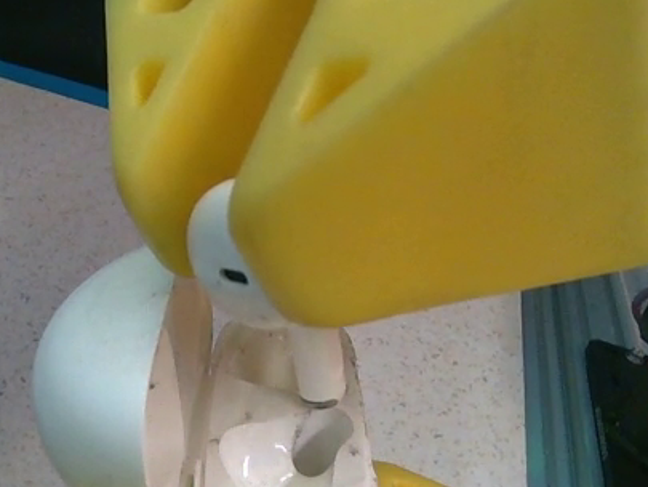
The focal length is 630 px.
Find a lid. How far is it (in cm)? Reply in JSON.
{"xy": [124, 354], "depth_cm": 6.2}
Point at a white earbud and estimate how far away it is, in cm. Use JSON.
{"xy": [223, 274], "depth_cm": 5.7}
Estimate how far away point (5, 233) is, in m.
0.494
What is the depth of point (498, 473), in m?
0.388
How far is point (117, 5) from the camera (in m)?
0.077
